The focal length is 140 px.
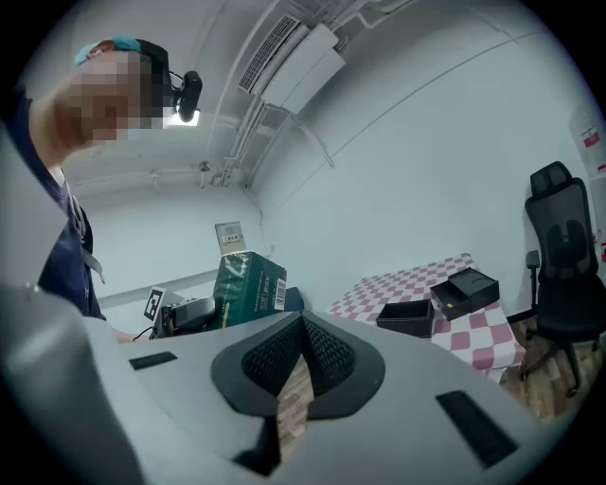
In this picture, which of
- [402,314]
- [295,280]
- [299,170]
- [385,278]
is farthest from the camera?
[295,280]

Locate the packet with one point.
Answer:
(248, 285)

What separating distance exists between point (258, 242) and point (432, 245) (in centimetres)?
259.0

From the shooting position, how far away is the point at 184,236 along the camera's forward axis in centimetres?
191.6

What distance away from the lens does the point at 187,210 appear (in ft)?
6.678

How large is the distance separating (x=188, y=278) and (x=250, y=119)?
2494 mm

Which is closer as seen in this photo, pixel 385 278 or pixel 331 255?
pixel 385 278

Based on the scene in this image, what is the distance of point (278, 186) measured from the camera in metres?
2.283

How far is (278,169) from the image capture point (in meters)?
2.212

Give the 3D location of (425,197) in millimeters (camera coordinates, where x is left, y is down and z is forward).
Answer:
(-989, -355, 923)

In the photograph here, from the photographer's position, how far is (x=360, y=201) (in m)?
1.355

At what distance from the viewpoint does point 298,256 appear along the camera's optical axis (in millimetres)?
2192

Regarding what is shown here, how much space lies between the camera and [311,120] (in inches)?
61.51

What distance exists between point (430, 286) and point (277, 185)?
2350 millimetres

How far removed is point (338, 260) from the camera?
5.468ft

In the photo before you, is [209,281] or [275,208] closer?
[209,281]

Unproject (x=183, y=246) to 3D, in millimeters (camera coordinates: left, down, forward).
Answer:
(1897, 86, 1867)

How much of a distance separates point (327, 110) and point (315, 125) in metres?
0.240
